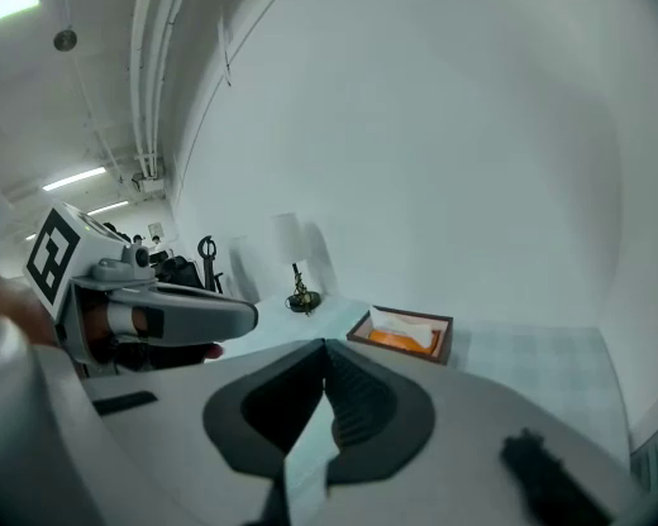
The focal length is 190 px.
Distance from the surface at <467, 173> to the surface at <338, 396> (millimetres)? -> 468 millimetres
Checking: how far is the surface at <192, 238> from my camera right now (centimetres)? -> 261.3 centimetres
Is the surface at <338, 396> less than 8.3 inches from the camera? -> Yes
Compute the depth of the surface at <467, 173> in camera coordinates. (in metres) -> 0.339 metres
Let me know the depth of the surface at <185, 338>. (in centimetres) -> 10.5 centimetres
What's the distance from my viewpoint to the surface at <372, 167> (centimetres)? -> 48.1 centimetres
